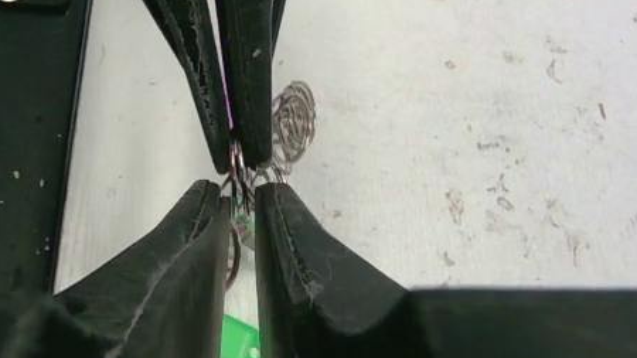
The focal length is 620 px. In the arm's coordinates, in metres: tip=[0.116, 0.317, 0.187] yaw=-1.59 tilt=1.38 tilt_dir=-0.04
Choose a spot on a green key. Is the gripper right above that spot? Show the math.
Green key: at (237, 344)
Where the gripper would land: (194, 334)
Error right in the image: about 0.021 m
Error up in the image: about -0.006 m
Image right, in the arm's axes = (cos(yaw), sin(yaw)) = (cos(-1.59), sin(-1.59)) = (-0.019, -1.000)
Image up, in the arm's axes = (-sin(yaw), cos(yaw)) = (1.000, -0.019)
Move = error right * image right + error up * image up = 0.021 * (-0.019, -1.000) + (-0.006) * (1.000, -0.019) = (-0.006, -0.021) m
New position = tip + move = (0.116, 0.317) + (-0.006, -0.021) = (0.110, 0.296) m
Distance to move = sqrt((-0.006)^2 + (-0.021)^2) = 0.022 m
Lined up (within 0.02 m)? 0.022 >= 0.02, so no
